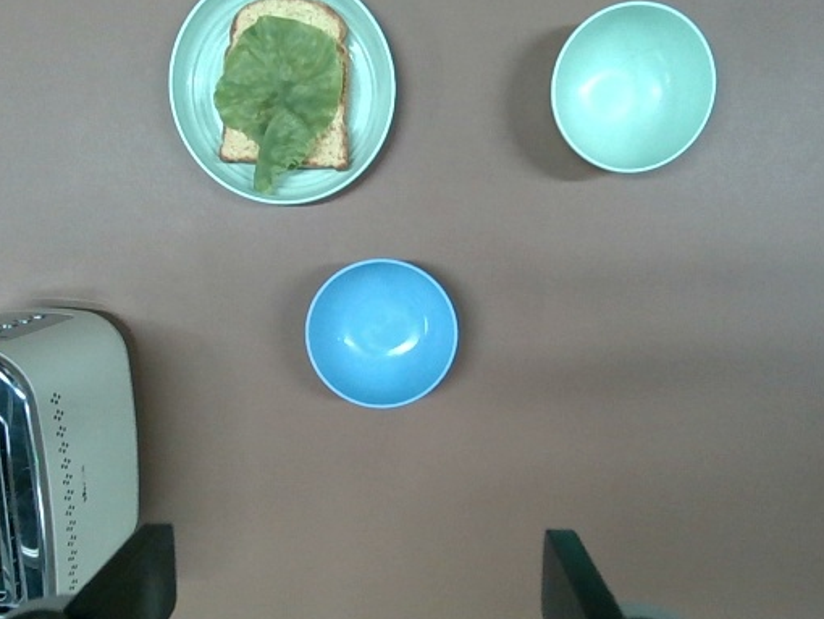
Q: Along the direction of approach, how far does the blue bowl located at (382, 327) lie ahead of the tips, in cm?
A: The blue bowl located at (382, 327) is 44.5 centimeters ahead.
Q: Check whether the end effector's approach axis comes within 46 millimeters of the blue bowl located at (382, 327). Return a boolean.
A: True
